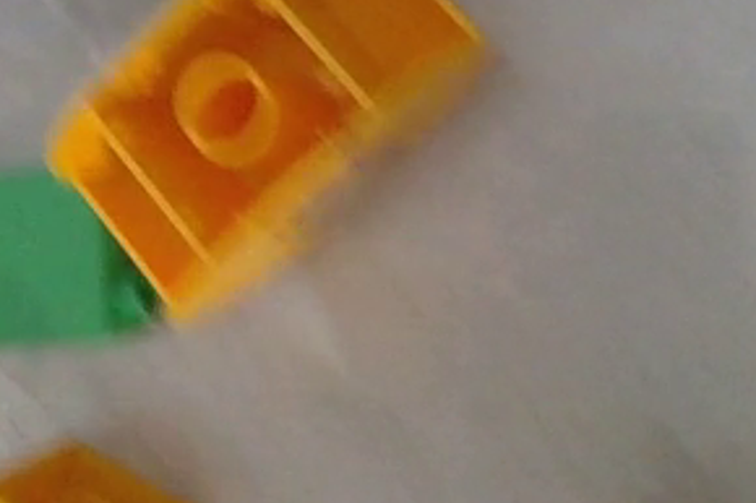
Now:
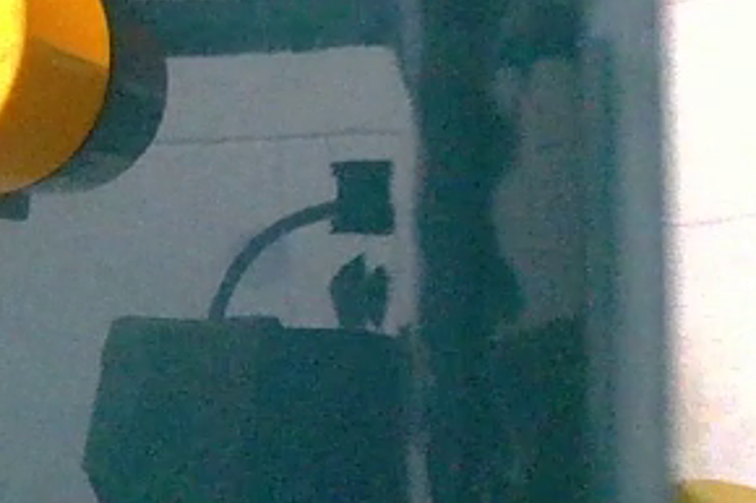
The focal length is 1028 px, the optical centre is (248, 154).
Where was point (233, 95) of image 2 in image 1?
out of view
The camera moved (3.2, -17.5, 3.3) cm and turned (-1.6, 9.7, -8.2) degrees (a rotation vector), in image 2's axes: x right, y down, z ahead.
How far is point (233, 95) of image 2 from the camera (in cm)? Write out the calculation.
In image 1: out of view, so can't triangulate
Depth ≈ 13.9 cm
